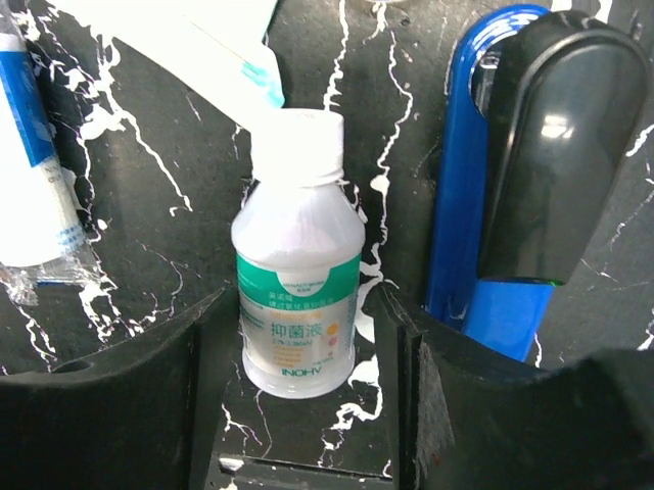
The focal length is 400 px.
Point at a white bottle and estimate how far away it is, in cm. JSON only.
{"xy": [298, 234], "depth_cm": 12.3}
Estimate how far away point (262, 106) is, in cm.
13.9
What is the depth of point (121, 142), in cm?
15.8
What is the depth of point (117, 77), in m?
0.147
